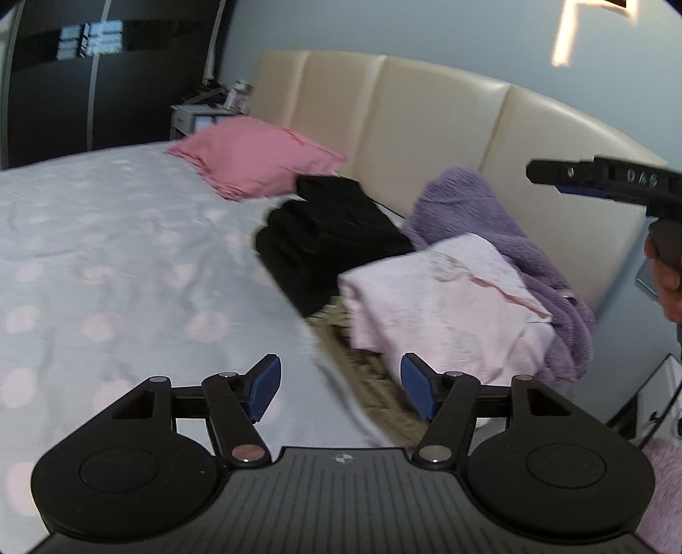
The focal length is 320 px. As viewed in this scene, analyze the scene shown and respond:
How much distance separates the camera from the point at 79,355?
306 mm

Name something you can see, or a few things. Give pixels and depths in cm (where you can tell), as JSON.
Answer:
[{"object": "folded pale pink garment", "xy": [443, 307]}, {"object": "folded black garment", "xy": [333, 239], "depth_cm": 43.9}, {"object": "pink pillow", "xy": [260, 158], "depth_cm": 85.9}, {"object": "bed", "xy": [107, 256], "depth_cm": 48.3}, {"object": "headboard", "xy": [426, 119], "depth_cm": 80.6}]

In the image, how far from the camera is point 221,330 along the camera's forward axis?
1.420 ft

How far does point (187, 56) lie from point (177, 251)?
5.936 feet

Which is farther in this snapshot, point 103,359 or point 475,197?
point 475,197

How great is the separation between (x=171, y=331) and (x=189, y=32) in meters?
2.112

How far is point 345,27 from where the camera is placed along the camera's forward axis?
991mm

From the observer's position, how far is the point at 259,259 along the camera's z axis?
60.6 cm

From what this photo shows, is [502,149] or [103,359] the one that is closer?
[103,359]

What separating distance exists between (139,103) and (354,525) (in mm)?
2210

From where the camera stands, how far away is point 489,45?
0.646 m

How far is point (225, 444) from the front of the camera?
60 mm

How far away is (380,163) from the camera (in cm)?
96.2

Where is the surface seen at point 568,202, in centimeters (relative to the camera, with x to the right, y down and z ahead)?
(51.3, -18.3, 58.0)

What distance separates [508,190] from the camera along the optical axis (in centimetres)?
68.7

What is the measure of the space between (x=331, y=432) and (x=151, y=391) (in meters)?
0.308

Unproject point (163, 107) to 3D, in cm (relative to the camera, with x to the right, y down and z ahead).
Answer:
(-116.2, -111.0, 153.4)

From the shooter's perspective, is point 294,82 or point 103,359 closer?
point 103,359
